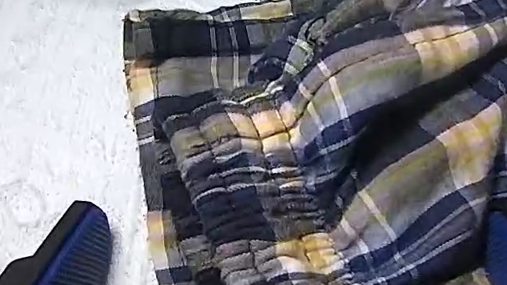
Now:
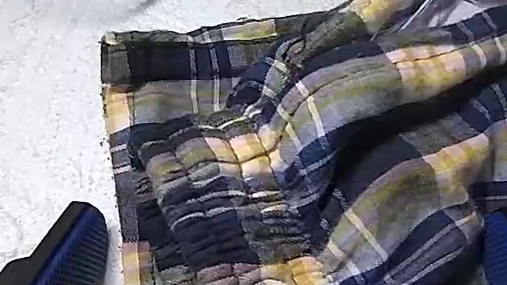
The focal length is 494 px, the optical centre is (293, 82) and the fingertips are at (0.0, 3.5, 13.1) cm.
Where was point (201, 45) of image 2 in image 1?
[221, 23]
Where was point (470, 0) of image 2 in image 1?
out of view
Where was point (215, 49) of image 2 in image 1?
[234, 27]
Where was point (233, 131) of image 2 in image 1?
[255, 107]
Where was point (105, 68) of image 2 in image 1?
[129, 44]
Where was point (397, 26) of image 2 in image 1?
[413, 4]
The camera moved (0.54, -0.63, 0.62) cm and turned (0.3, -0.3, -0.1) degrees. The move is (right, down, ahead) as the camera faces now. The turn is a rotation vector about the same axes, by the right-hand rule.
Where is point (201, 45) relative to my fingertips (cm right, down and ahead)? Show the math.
Match in image 1: (221, 23)
Lens distortion: small
With the camera's turn undone = (221, 23) rotated by (-0.3, 0.3, 0.1) degrees = (224, 26)
Shift in x = 224 − 201 = 23 px
Pixels from centre = 224 − 293 = -69 px
Depth = (focal length × move right − pixels from centre × move ahead) ÷ shift = (494 × 0.54 − (-69) × 0.62) ÷ 23 = (266.76 − (-42.78)) ÷ 23 = 309.54 ÷ 23 = 13.5 cm
Right of the camera = (x − centre x) × depth ÷ focal length = (201 − 293) × 13.5 ÷ 494 = -2.5 cm
Down from the camera = (y − centre y) × depth ÷ focal length = (45 − 82) × 13.5 ÷ 494 = -1.0 cm
From the fingertips = (right, down, depth) − fingertips = (-2.5, -1.0, 13.5) − (0.0, 3.5, 13.1) = (-2.5, -4.5, 0.4) cm
Between the fingers? no
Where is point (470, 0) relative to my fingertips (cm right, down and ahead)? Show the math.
Match in image 1: out of view, so can't triangulate
Estimated depth ≈ 11.6 cm
Right of the camera ≈ 4.4 cm
Down from the camera ≈ -2.0 cm
From the fingertips = (right, down, depth) − fingertips = (4.4, -2.0, 11.6) − (0.0, 3.5, 13.1) = (4.4, -5.5, -1.5) cm
Between the fingers? no
